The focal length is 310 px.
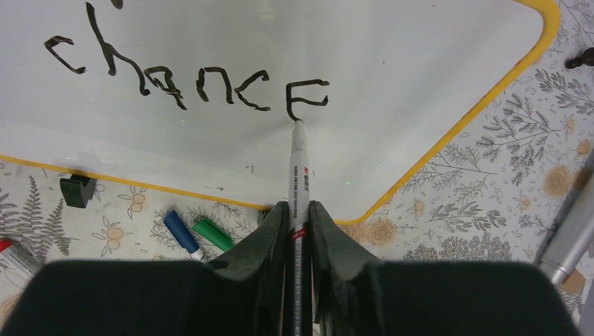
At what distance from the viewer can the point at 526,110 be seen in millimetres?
344

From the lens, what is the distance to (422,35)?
0.444ft

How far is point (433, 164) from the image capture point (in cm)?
32.6

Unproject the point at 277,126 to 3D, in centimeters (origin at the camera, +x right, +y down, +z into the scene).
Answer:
(-1.2, -2.5, 18.6)

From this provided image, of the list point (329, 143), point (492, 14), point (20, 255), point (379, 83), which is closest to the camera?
point (492, 14)

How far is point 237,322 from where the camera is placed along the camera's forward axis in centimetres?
5.1

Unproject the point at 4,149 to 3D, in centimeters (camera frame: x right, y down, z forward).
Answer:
(-20.6, -1.3, 21.5)

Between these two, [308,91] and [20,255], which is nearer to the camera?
[308,91]

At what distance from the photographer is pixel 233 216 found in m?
0.285

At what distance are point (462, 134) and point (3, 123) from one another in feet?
1.289

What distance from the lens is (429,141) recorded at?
0.188 m

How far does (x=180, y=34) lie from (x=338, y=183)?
14.4 cm

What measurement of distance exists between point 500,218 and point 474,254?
0.052m

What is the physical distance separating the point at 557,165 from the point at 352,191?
301 mm

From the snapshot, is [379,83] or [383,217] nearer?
[379,83]

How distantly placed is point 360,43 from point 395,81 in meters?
0.029

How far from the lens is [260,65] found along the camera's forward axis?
0.501 ft

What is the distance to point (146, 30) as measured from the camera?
140 mm

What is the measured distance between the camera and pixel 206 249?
11.08 inches

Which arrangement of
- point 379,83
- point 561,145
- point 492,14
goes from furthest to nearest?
point 561,145 → point 379,83 → point 492,14

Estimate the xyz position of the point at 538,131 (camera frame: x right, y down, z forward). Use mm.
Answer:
(284, -44, 352)

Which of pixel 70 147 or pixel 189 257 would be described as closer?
pixel 70 147

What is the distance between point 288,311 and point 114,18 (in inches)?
5.67
